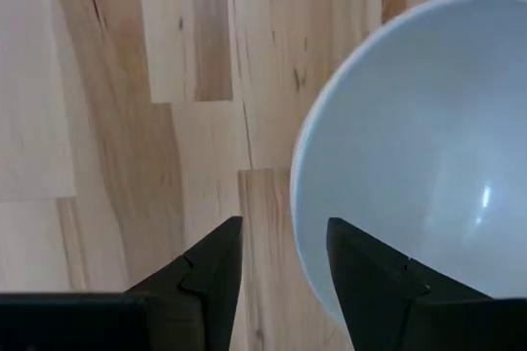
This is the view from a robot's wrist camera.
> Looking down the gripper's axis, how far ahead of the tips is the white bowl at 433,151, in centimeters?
Looks like 8.9 cm.
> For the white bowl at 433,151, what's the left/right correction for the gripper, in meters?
Around 0.094 m to the right.
